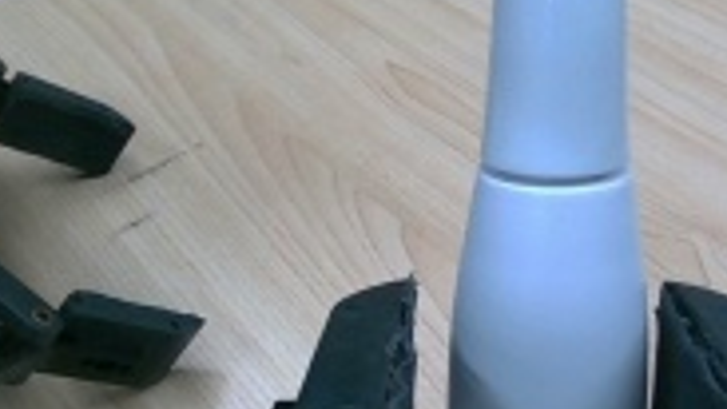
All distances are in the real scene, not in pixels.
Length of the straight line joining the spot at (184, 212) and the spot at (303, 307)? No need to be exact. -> 61mm
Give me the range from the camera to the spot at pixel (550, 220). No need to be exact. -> 83mm
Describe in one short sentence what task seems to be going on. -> A gripper is lined up around a pale blue-grey object, seemingly to grasp or hold it.
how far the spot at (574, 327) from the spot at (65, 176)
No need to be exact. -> 265mm
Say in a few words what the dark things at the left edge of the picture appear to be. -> Black jaws of another gripper
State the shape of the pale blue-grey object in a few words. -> Rounded, narrowing towards the top
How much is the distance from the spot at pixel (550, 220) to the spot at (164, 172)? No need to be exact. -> 248mm
